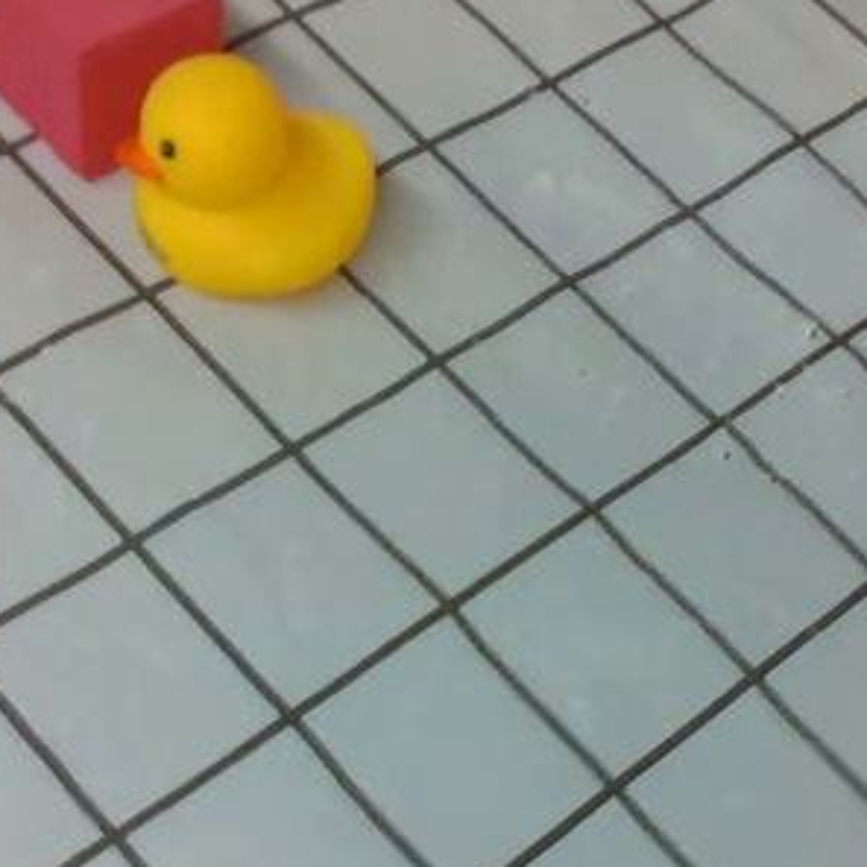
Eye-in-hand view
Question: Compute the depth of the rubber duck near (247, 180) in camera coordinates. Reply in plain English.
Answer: Measured from the camera, the rubber duck near (247, 180) is 14.1 in away.

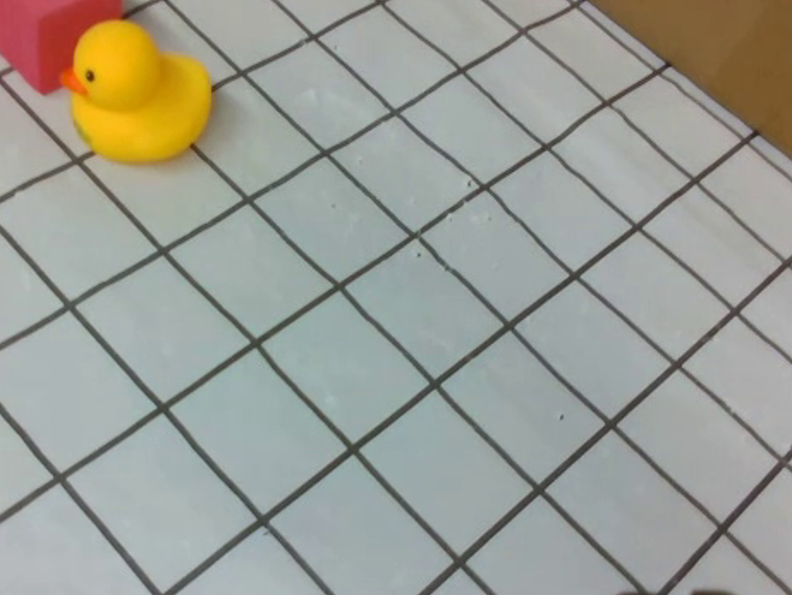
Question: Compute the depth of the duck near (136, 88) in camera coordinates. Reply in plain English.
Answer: Measured from the camera, the duck near (136, 88) is 14.0 in away.

